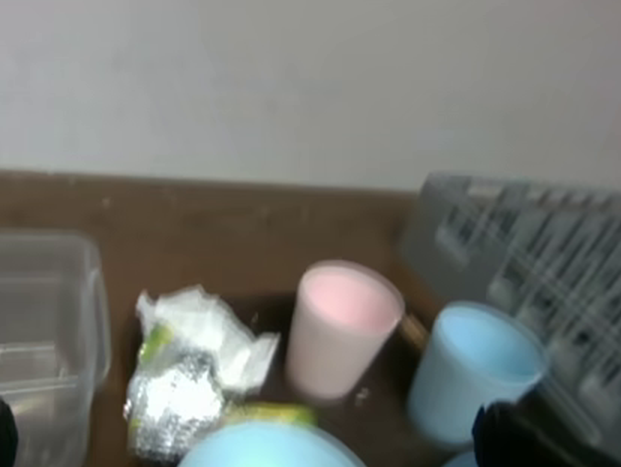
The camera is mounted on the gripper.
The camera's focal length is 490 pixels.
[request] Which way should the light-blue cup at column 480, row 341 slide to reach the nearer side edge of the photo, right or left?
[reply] right
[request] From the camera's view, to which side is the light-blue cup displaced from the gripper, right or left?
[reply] right
